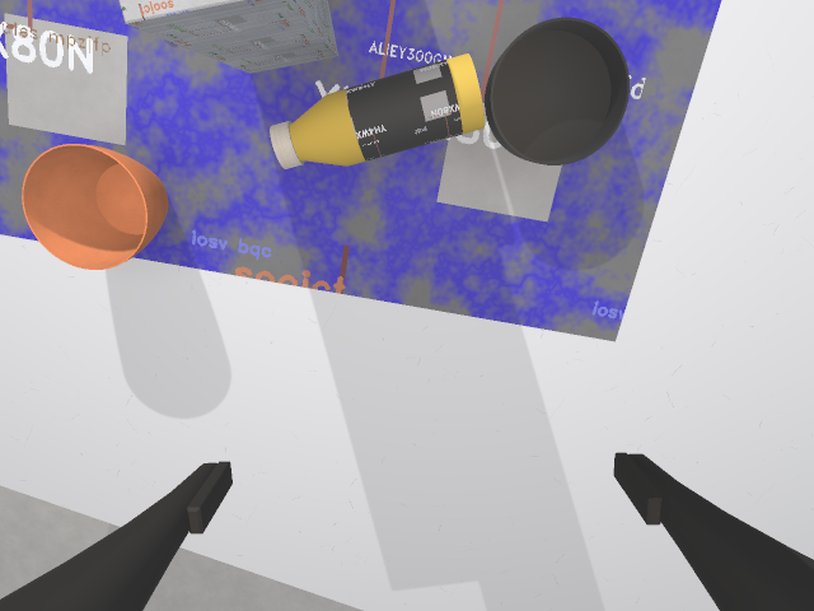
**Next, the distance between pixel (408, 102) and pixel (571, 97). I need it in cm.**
12.0 cm

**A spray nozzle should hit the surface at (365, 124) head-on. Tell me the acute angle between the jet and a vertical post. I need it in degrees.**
4°

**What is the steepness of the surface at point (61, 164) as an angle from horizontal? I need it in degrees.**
79°

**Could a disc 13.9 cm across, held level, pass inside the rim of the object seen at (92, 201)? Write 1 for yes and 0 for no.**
0

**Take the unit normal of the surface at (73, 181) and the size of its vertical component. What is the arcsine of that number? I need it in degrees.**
15°

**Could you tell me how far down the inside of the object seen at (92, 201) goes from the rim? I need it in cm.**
5.9 cm

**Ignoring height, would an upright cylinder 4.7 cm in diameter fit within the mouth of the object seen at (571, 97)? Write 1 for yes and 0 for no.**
1

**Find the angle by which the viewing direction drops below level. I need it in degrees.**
73°

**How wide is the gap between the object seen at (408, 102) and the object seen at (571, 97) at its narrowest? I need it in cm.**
0.6 cm

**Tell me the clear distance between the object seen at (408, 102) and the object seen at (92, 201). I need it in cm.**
8.7 cm

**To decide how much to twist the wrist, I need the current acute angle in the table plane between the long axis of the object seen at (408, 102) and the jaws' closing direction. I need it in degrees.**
13°

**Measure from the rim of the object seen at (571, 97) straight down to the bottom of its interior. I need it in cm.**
2.9 cm

